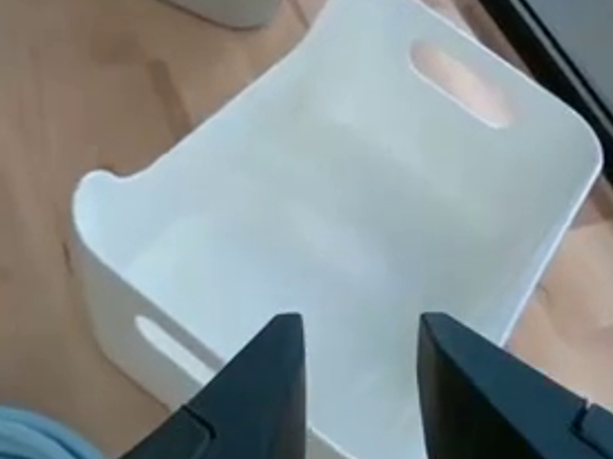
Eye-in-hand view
Q1. Estimate how far from the lens the point at (611, 368) is. A rough figure will do. Answer in a sentence.
A1. The distance between the camera and the point at (611, 368) comes out to 35 centimeters.

Q2. Estimate how far from the lens the empty white plastic bin @ (335, 257) is. A rough figure will do. Answer in a sentence.
A2. The distance between the camera and the empty white plastic bin @ (335, 257) comes out to 33 centimeters.

Q3. Estimate how far from the lens the point at (108, 85) is. A rough figure will do. Answer in a sentence.
A3. The distance between the camera and the point at (108, 85) comes out to 35 centimeters.

Q4. Estimate how far from the lens the point at (293, 232) is. A rough figure will do. Answer in a sentence.
A4. The distance between the camera and the point at (293, 232) comes out to 33 centimeters.

